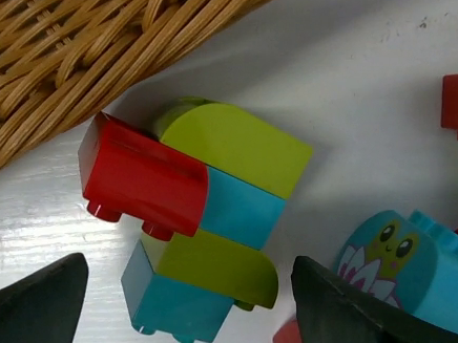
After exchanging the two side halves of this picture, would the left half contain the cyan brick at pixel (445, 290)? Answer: Yes.
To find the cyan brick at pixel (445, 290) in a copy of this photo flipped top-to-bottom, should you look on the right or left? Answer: Right.
